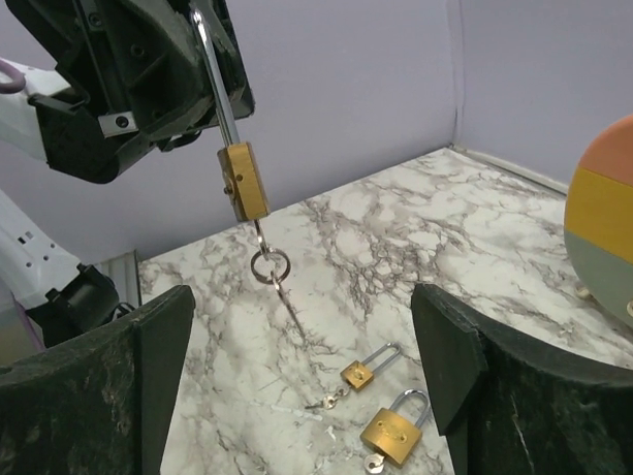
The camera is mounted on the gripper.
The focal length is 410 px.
(1) How far back from the lens is the point at (426, 424) (centimetres)?
Solution: 40.7 cm
(2) Range to the point at (368, 353) (centimetres)?
Solution: 49.4 cm
(3) what depth is the point at (359, 471) at
I need it in centimetres.
Solution: 38.2 cm
(4) Quick one: depth of the point at (70, 471) (centimetres)?
Solution: 7.4 cm
(5) Please determine how far apart the point at (370, 281) and the point at (368, 353) are. I need it in centimetres.
Solution: 13.3 cm
(6) How much greater is the camera distance to the point at (128, 175) than to the point at (370, 281) (centimetres)?
Solution: 13.0 cm
(7) Distance between the point at (426, 424) and the point at (359, 471) please
I need it in centimetres.
Solution: 8.2 cm
